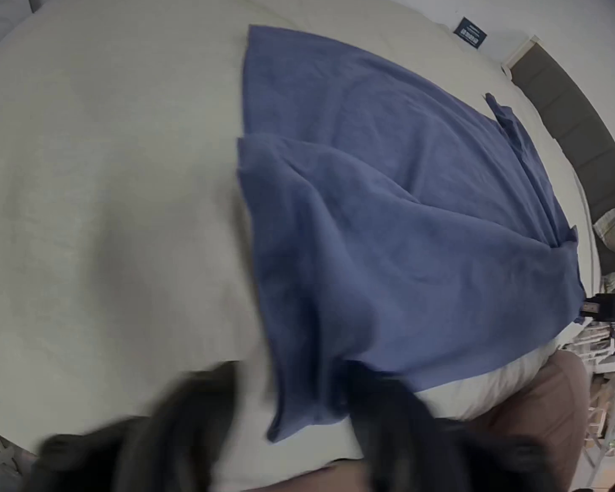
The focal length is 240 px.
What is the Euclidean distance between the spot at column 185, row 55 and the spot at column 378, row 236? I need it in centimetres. Roughly 21.5 centimetres in a straight line.
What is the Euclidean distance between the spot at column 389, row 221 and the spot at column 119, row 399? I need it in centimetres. Roughly 19.3 centimetres in a straight line.
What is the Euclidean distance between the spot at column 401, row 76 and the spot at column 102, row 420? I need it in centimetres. Roughly 36.5 centimetres in a straight line.
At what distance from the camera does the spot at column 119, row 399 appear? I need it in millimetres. The depth is 74 millimetres.
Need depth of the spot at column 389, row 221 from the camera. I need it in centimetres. Roughly 16.3 centimetres.
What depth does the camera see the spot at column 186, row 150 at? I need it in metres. Approximately 0.121 metres.
